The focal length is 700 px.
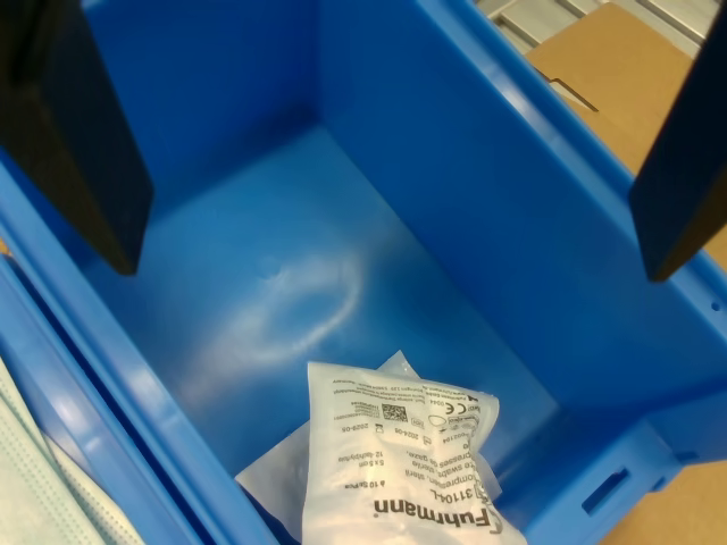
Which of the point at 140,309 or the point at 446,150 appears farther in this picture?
the point at 140,309

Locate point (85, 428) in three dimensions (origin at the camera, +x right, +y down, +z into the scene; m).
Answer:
(-0.064, 0.036, 0.162)

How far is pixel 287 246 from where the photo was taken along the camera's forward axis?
32.4 centimetres

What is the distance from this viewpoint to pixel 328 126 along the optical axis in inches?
13.61

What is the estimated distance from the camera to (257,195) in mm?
332

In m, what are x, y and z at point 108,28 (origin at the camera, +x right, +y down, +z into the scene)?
(-0.082, -0.077, 0.225)

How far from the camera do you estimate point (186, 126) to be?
0.948 feet

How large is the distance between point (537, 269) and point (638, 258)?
0.171 feet

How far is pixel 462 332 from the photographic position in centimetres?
31.6

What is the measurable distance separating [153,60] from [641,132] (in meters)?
0.264

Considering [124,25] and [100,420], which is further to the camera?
[124,25]

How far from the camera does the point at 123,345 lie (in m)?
0.169

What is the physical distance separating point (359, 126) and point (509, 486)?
0.166 metres

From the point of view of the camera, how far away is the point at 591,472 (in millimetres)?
235

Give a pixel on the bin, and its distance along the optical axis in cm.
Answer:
(454, 217), 28.9 cm

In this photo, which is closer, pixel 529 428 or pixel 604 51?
pixel 529 428

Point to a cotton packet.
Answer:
[398,460]

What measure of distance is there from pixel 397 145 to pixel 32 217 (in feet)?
0.519

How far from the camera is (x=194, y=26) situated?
0.248m
